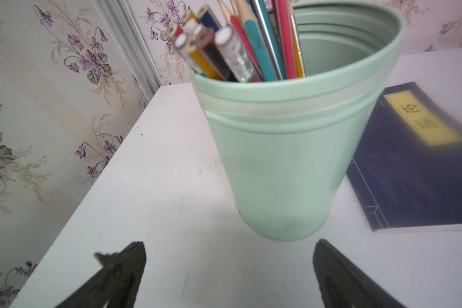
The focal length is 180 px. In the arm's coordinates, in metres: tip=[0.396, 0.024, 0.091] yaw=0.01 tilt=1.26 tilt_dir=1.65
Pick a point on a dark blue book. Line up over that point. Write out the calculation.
Dark blue book: pixel (416, 168)
Where the gripper would land: (247, 281)
Offset right in the picture ≈ 0.177 m
Offset up in the picture ≈ 0.079 m
Picture right, in the arm's axes = (cos(yaw), sin(yaw)) = (cos(0.01), sin(0.01)) = (1.000, 0.010)
Picture up, in the arm's axes = (-sin(yaw), cos(yaw)) = (-0.010, 1.000)
Move = offset right × picture right + offset up × picture up = 0.177 × (1.000, 0.010) + 0.079 × (-0.010, 1.000) = (0.176, 0.081) m
Target = tip + move = (0.396, 0.024) + (0.176, 0.081) = (0.572, 0.105) m
Distance to move = √(0.176² + 0.081²) = 0.194 m
Lined up already (within 0.02 m)? 0.194 ≥ 0.02, so no
